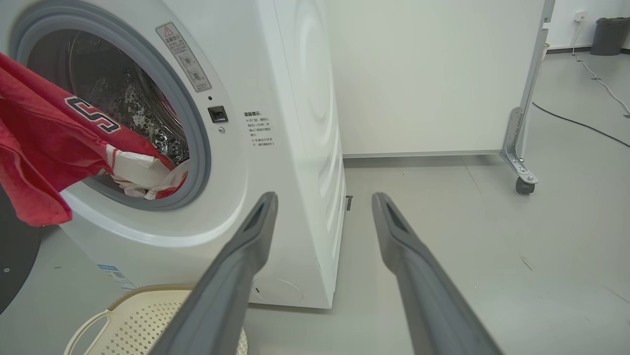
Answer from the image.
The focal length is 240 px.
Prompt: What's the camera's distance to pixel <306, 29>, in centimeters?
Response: about 38.9 centimeters

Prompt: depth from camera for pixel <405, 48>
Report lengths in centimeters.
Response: about 72.5 centimeters

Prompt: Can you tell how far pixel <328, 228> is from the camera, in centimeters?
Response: about 52.4 centimeters

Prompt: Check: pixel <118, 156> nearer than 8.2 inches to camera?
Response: no

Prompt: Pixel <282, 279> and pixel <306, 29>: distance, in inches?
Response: about 17.8 inches

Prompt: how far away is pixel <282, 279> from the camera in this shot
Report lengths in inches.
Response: about 19.1 inches

